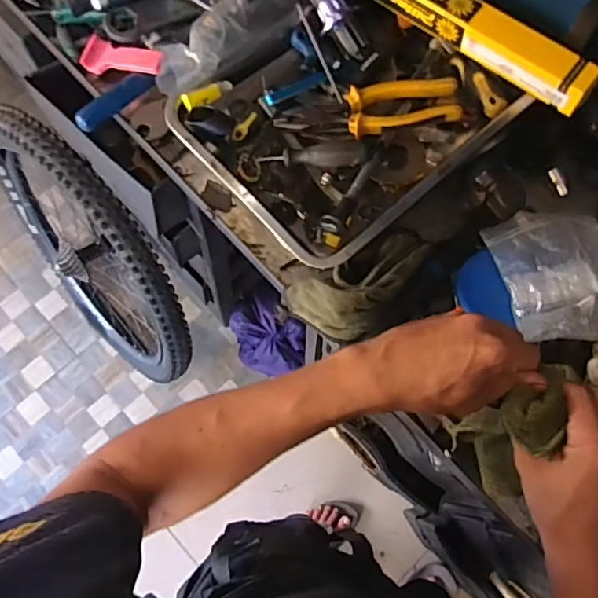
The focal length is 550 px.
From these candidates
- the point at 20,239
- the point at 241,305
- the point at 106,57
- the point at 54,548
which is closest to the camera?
the point at 54,548

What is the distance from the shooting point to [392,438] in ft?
2.837

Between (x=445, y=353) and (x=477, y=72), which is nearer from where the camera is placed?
(x=445, y=353)

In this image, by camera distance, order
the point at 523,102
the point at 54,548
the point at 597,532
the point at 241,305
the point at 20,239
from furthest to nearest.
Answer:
the point at 20,239, the point at 241,305, the point at 523,102, the point at 597,532, the point at 54,548

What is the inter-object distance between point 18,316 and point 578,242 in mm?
1444

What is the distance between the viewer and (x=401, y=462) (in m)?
0.874

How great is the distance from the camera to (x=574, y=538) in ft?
1.202

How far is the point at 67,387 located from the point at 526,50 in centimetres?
133.2

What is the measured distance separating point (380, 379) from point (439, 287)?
28.3 cm

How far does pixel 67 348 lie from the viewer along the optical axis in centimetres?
153.1

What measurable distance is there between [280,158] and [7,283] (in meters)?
1.242

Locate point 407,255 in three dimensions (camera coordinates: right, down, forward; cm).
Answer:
(12.7, -4.9, 63.5)

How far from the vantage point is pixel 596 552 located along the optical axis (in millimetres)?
363

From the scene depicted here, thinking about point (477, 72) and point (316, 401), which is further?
point (477, 72)

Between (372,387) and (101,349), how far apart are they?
1.283 m

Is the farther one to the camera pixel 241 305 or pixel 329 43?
pixel 241 305

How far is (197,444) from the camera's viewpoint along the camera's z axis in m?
0.395

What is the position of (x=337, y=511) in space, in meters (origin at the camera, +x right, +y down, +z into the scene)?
(0.099, 0.536, 1.364)

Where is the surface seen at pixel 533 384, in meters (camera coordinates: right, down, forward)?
(0.178, 0.065, 0.407)

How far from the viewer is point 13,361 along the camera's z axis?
1504 millimetres

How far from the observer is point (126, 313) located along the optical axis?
141.8 cm

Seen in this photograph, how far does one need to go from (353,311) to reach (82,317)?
116.3 cm

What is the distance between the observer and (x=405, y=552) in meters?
1.328
